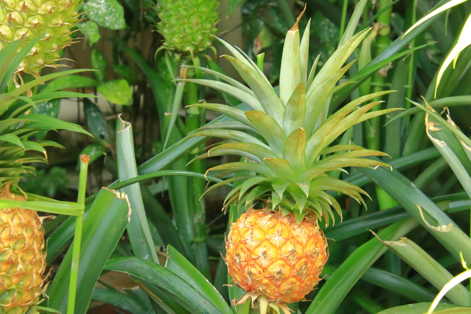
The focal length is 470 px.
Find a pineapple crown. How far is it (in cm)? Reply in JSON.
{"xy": [288, 130], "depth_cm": 42.7}
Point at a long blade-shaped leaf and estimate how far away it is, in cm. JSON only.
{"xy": [133, 193], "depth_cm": 51.1}
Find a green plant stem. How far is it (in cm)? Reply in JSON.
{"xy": [197, 186], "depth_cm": 67.3}
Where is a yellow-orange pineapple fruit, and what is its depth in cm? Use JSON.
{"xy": [276, 254], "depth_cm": 40.2}
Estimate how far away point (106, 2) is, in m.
0.649
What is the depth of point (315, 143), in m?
0.420
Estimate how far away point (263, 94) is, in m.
0.425
